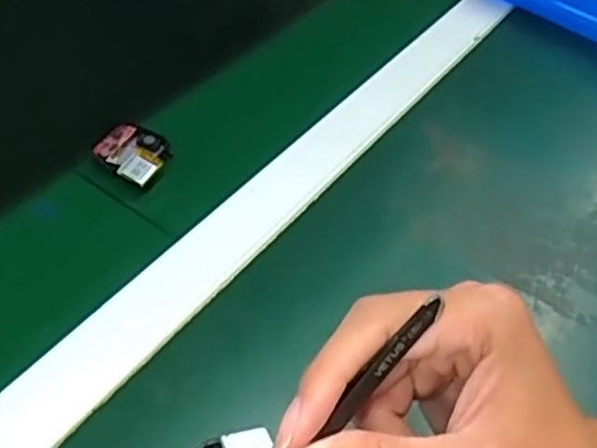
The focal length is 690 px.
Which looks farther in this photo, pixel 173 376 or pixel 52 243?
pixel 52 243

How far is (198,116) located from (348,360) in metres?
0.514

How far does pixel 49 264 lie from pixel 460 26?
1.190ft

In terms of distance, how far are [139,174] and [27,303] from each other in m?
0.095

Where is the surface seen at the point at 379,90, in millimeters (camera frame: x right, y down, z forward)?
(61, -100, 507)

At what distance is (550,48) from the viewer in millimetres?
556

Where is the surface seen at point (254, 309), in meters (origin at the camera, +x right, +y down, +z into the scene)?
(-0.023, 0.045, 0.381)

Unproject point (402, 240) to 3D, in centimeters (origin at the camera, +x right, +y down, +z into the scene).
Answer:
(6.3, 0.9, 41.3)

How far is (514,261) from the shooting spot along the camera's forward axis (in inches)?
15.88

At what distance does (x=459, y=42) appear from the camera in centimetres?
54.5

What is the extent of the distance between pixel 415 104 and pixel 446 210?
0.308 feet

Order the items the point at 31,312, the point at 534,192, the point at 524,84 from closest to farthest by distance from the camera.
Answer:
the point at 31,312 → the point at 534,192 → the point at 524,84

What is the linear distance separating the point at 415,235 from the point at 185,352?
15.0 centimetres

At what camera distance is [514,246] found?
16.32 inches

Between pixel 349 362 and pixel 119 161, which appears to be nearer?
pixel 349 362

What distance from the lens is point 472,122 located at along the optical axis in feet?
1.564

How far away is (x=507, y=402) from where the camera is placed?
0.237m

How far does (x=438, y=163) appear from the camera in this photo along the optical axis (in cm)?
45.4

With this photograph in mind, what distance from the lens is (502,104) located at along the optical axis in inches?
19.60

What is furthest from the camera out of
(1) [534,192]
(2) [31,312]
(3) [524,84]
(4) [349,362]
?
(3) [524,84]

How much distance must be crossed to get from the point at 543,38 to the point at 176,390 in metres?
0.414

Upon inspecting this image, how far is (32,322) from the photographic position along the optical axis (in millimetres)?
403

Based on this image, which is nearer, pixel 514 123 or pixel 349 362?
pixel 349 362
